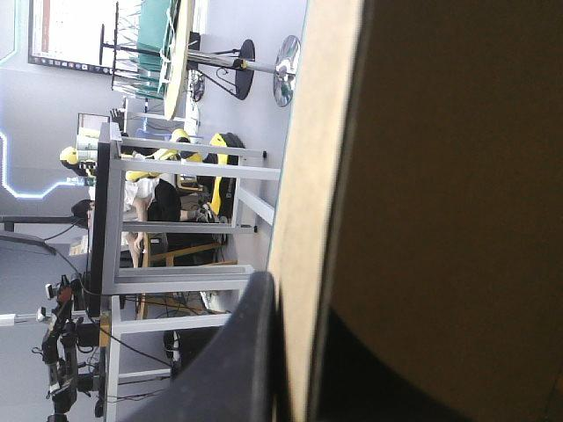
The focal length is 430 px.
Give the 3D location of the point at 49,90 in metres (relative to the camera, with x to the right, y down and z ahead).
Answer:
(-2.601, -1.132, 5.010)

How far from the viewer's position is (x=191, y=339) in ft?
10.78

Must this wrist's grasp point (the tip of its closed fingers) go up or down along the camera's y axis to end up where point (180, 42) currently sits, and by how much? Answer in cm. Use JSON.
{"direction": "up", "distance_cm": 86.7}

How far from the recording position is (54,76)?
5038mm

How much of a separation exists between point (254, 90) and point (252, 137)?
1.294 feet

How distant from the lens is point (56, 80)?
16.557 feet

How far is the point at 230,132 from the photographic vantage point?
412.9cm

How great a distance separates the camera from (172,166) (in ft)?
6.89

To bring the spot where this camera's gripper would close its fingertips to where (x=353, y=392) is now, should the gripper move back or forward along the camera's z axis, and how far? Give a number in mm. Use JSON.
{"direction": "back", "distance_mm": 55}

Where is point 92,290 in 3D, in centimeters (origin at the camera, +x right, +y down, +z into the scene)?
(-86.2, 47.3, 204.1)

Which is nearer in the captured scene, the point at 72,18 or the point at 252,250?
the point at 252,250

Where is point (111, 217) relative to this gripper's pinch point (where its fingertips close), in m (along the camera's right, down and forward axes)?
(-0.761, 0.098, 1.871)

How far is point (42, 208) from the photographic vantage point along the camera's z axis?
4.81 m

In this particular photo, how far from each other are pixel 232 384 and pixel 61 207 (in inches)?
212.96

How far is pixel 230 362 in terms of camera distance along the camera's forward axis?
7.5 cm

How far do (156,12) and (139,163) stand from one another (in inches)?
65.13

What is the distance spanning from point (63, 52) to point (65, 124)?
816 millimetres

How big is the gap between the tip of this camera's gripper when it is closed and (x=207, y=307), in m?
4.94

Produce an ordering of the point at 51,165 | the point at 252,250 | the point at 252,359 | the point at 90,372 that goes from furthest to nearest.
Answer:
the point at 51,165 → the point at 252,250 → the point at 90,372 → the point at 252,359

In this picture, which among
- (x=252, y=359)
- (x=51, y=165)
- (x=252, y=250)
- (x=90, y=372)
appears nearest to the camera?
(x=252, y=359)

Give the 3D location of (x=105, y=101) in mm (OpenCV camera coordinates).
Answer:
(-2083, -1059, 5281)

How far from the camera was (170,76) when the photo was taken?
2.76 meters

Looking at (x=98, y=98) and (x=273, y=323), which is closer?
(x=273, y=323)

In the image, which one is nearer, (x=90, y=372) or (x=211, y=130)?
(x=90, y=372)

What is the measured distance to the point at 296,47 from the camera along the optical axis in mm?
2911

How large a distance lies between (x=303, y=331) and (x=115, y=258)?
2.15 m

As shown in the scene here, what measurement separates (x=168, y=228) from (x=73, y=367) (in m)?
1.41
